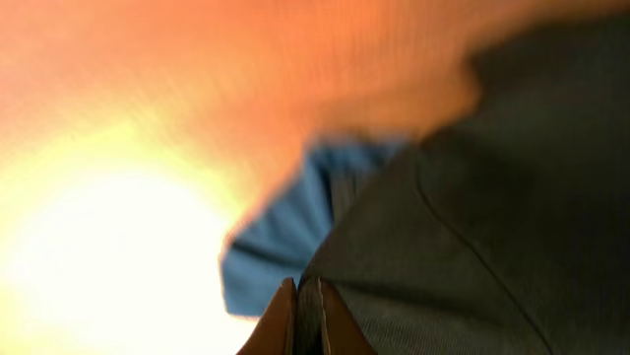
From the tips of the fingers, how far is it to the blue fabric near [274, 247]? Roughly 211 mm.
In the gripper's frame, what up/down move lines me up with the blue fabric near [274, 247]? Down: 114 mm.
